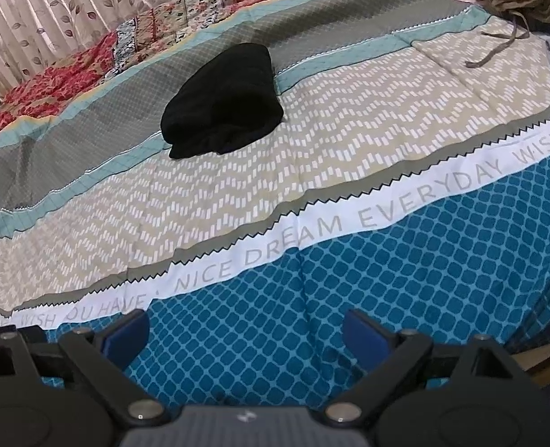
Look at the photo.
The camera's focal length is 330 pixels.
The range from the camera to point (480, 132) is 0.242 m.
From where the picture was taken, point (356, 249) is about 0.226 m away.
From the camera's viewpoint, the closer of point (424, 0) and point (297, 374) is point (297, 374).
